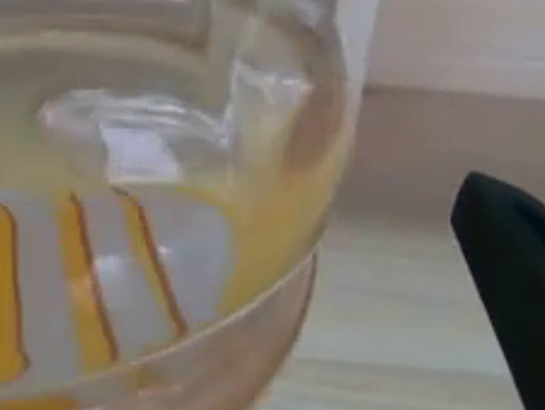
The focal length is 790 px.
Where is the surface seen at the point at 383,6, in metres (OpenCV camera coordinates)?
(0.053, -0.101, 0.430)

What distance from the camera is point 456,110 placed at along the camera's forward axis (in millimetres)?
438

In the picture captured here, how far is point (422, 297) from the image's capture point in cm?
31.8

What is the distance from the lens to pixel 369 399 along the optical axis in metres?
0.272

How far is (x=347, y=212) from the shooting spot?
357mm

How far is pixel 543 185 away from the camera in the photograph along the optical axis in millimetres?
387

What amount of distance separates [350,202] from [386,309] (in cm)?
6.8

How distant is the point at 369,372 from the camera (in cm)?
28.2

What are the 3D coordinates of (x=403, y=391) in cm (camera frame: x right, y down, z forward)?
(4.1, 6.3, 27.7)

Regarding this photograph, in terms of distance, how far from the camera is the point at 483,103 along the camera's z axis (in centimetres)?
44.7

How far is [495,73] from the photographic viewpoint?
1.469 ft

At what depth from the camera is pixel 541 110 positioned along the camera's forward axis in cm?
44.2

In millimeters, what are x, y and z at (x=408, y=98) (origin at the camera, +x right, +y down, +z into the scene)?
(67, -55, 443)
